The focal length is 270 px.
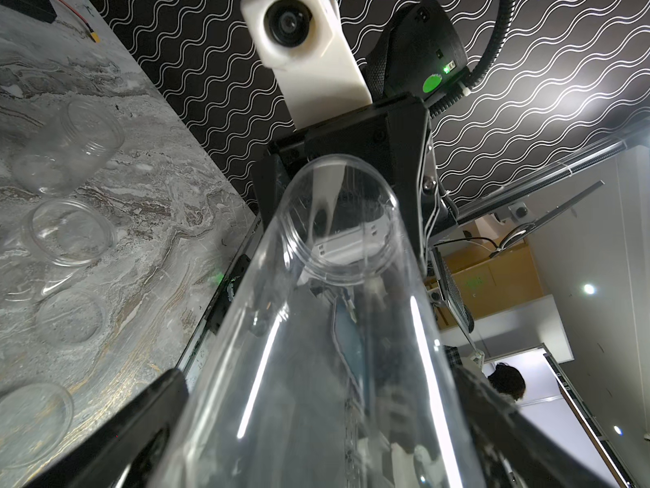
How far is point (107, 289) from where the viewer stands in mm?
365

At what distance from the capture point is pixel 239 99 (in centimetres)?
64.9

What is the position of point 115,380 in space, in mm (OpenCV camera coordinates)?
(-257, 156, 337)

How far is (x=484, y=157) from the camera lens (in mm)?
659

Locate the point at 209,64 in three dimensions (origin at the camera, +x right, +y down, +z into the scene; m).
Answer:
(-0.273, -0.395, 0.618)

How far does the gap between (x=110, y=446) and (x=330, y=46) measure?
157 millimetres

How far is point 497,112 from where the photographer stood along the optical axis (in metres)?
0.608

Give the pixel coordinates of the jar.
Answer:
[336, 338]

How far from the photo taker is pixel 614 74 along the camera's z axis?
1.815ft

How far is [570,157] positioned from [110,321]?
938mm

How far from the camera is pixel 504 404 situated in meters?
0.077

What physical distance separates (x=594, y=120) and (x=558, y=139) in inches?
2.78

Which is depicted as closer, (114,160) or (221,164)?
(114,160)

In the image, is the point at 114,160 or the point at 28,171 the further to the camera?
the point at 114,160

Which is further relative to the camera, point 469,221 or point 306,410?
point 469,221

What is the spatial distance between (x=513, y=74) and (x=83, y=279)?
834 mm

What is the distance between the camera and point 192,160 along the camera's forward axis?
62.0 centimetres

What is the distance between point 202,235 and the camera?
0.559 metres
